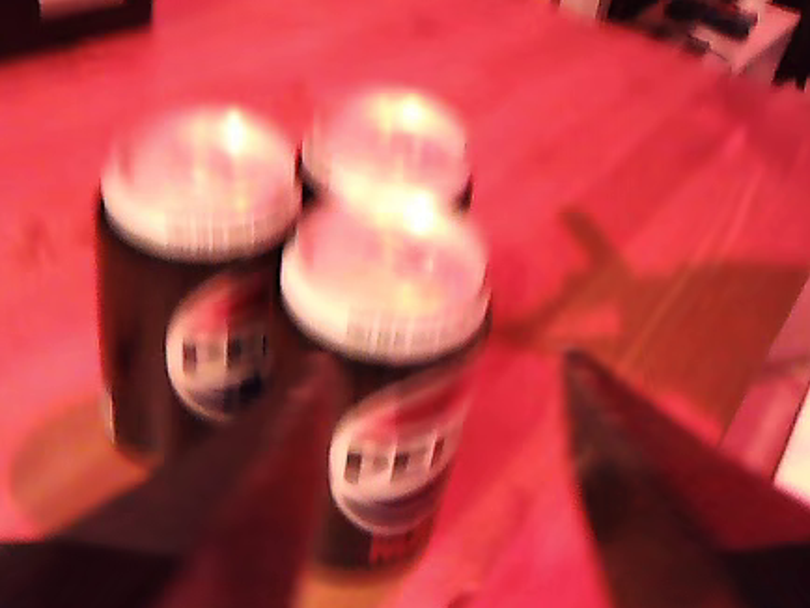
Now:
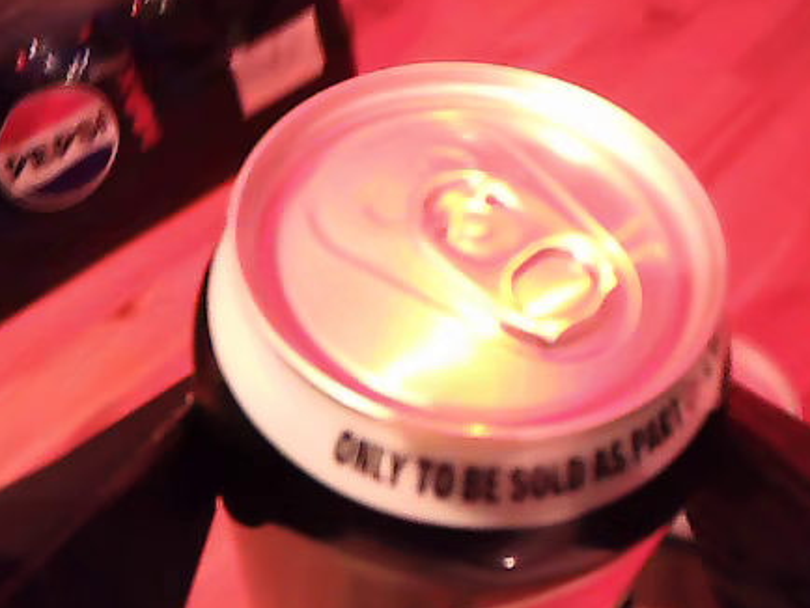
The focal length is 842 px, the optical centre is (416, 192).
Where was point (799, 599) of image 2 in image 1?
on the gripper
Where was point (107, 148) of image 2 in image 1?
out of view
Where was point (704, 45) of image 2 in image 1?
[458, 48]
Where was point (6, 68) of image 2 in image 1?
out of view
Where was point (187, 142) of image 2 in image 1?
out of view
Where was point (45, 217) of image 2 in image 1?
out of view
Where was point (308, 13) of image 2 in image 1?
out of view
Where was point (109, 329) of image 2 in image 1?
out of view
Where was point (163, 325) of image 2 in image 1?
out of view
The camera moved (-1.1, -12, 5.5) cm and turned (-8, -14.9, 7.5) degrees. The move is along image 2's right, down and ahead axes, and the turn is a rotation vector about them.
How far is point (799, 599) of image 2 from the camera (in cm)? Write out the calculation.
In image 1: it moves with the camera, so can't triangulate
Depth by eye: about 9.1 cm
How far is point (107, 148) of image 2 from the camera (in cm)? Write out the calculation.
In image 1: out of view, so can't triangulate
Depth by eye: about 42.9 cm
